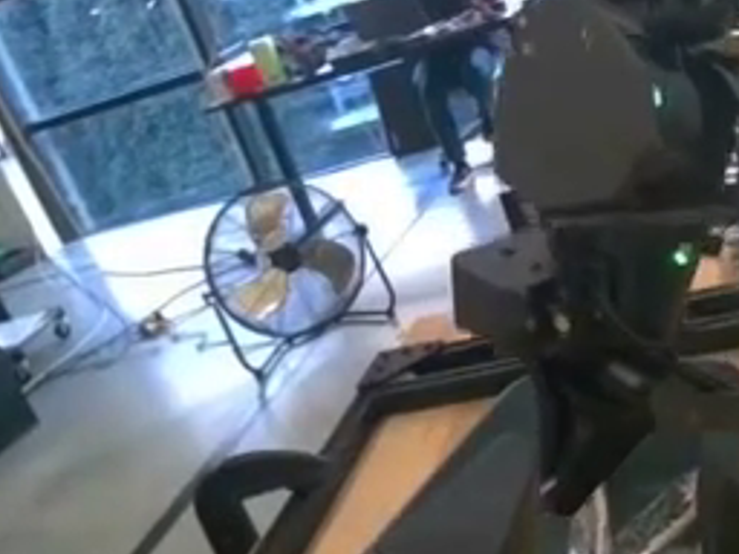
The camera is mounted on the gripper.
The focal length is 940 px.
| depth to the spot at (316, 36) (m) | 4.086 |
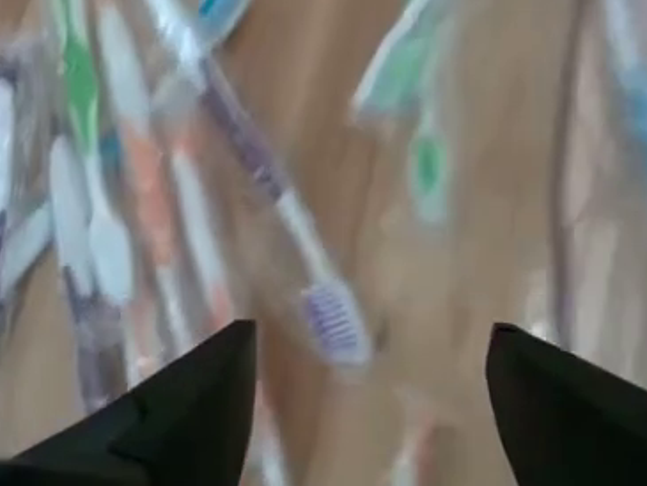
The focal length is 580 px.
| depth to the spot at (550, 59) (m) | 0.215 |
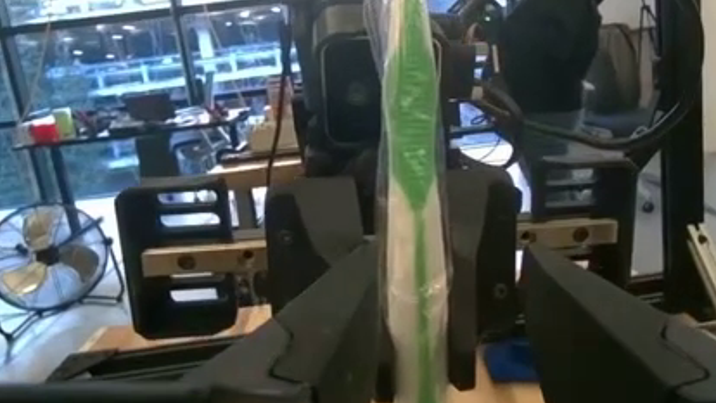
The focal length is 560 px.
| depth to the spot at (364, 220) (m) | 0.197 |
